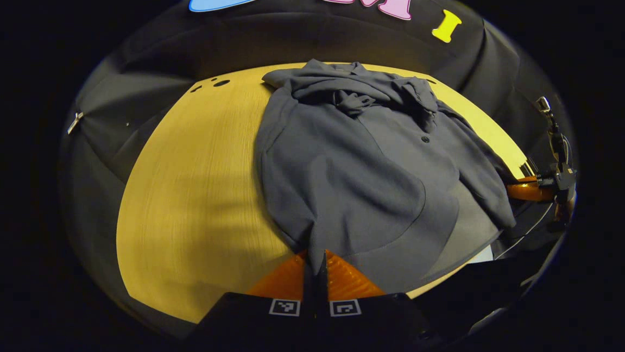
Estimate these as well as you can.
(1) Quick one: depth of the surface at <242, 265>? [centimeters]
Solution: 12.8cm or so.
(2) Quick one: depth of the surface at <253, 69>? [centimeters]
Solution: 47.8cm or so.
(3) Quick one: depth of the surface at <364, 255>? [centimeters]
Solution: 13.3cm or so.
